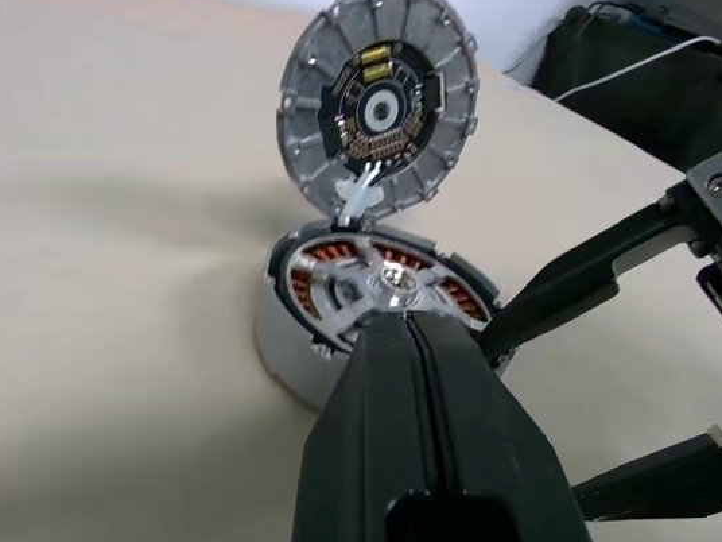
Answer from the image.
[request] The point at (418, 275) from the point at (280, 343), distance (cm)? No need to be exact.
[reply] approx 6 centimeters
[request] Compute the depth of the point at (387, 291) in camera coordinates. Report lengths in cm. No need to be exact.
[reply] Close to 19 centimeters.
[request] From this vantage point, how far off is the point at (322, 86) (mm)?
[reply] I'd estimate 191 millimeters.
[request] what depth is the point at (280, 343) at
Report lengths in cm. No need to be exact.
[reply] Maybe 17 centimeters.
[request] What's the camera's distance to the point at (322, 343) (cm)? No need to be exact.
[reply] Its depth is about 16 centimeters.
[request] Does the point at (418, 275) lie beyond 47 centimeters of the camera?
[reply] No.
